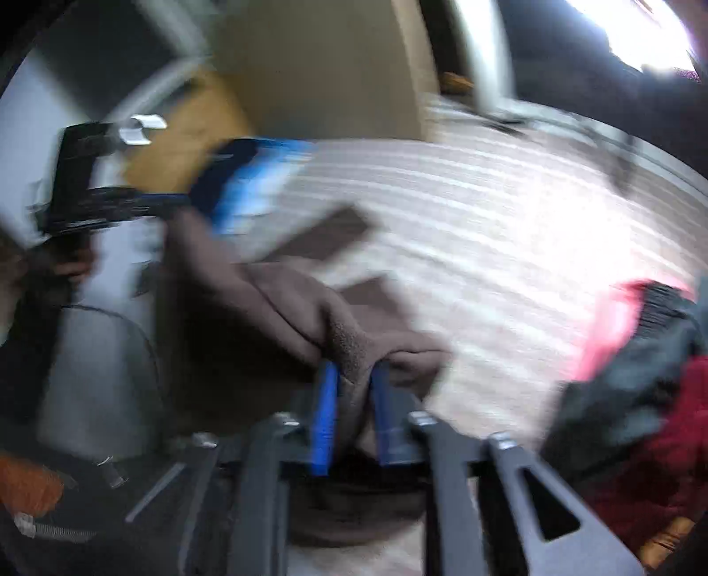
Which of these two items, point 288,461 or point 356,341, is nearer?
point 288,461

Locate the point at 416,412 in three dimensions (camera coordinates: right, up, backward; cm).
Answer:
(2.0, -3.9, -8.2)

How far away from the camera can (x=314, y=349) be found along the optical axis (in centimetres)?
12.3

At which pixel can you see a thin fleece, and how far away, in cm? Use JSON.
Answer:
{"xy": [283, 306], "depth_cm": 12.5}

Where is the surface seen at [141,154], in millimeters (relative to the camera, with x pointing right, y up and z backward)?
(-563, 368, -481)

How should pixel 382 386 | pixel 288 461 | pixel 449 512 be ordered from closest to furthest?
pixel 449 512 < pixel 288 461 < pixel 382 386

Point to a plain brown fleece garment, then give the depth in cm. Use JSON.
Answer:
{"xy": [354, 336], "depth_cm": 11.4}

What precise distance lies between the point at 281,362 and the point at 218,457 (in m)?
0.069

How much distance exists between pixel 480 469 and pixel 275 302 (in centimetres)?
10.9

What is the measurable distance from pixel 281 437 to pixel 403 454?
0.036 metres

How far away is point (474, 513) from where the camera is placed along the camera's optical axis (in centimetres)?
4.1

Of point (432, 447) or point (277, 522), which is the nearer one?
point (277, 522)

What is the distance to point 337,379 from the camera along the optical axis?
10.7 cm

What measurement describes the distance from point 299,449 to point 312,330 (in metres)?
0.062

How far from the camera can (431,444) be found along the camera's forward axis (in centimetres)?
6.5

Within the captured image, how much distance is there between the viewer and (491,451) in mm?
61

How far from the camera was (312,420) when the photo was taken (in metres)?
0.078

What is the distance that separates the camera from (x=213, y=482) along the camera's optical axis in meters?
0.051

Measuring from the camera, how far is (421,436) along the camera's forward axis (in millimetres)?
71
